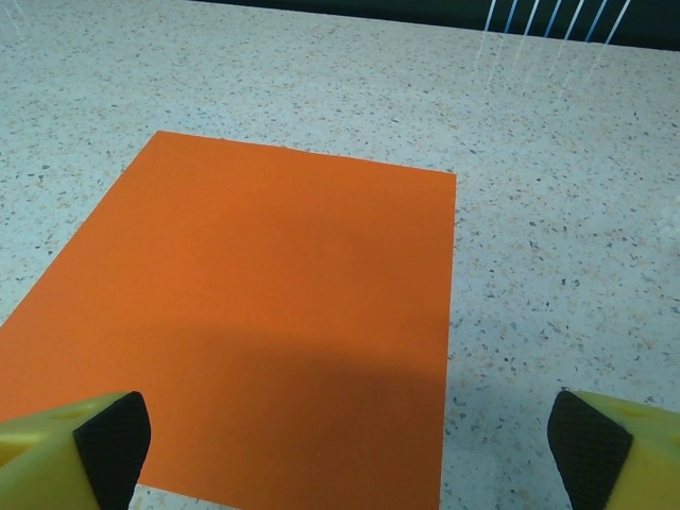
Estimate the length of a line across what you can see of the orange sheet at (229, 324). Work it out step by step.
True span ≈ 19.6 cm
Opposite edges: (27, 297), (446, 353)
Span in the image = √((446 - 27)² + (353 - 297)²) = 423 px
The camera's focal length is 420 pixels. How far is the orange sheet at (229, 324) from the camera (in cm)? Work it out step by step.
Distance from the camera = focal length × true span / span in the image = 420 × 19.6 / 423 = 19.5 cm
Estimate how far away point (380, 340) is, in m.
0.19
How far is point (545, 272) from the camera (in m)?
0.21
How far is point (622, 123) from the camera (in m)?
0.30
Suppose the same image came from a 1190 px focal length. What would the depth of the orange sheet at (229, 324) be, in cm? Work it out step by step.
Distance from the camera = focal length × true span / span in the image = 1190 × 19.6 / 423 = 55.1 cm
